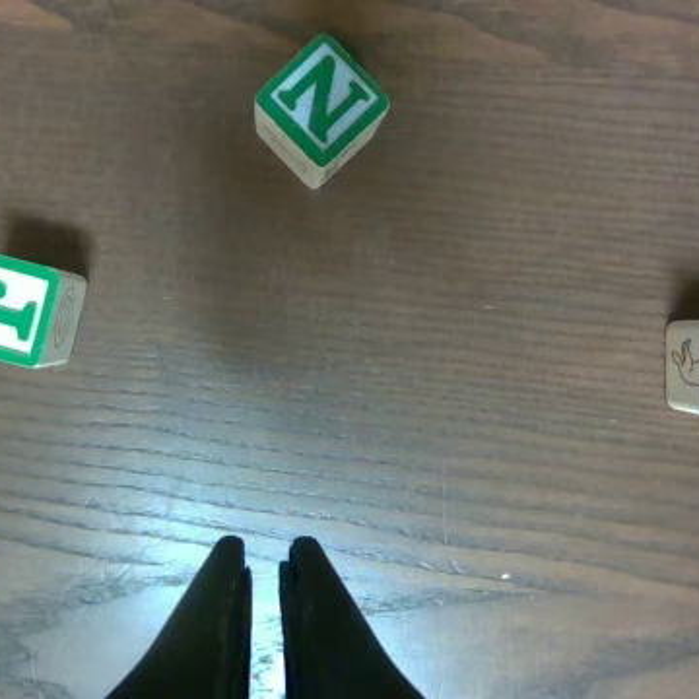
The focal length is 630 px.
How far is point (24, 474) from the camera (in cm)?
21.8
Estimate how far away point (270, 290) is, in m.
0.21
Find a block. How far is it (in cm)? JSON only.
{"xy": [323, 105], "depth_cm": 18.2}
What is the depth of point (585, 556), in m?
0.22
